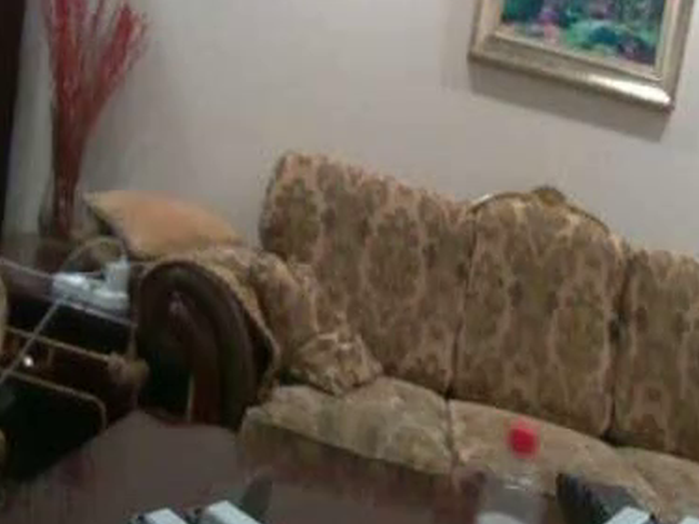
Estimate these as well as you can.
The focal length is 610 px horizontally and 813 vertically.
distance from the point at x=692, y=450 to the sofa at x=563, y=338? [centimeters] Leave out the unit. 49.5
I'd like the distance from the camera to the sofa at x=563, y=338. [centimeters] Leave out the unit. 202.0
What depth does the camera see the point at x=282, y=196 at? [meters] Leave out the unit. 2.157
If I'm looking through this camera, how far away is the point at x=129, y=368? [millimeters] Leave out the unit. 1607
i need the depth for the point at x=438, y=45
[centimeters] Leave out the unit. 239.3
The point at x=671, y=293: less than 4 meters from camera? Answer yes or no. Yes.
